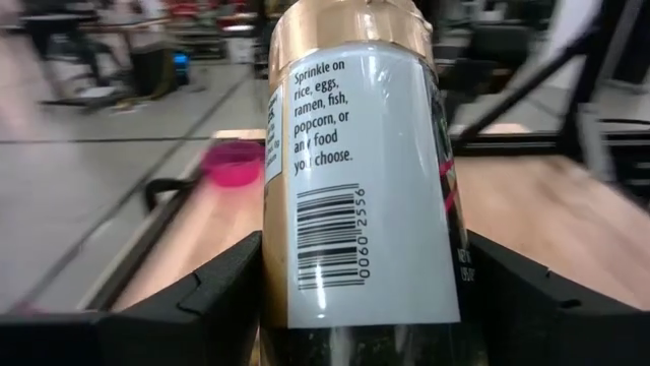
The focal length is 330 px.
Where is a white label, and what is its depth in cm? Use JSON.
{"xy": [371, 268], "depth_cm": 7.2}
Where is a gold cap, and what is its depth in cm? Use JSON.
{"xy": [321, 23], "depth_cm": 9.7}
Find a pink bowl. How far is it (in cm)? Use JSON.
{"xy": [224, 168], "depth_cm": 57.9}
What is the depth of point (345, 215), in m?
0.077
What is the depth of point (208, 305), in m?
0.062
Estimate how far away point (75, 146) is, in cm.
280.7
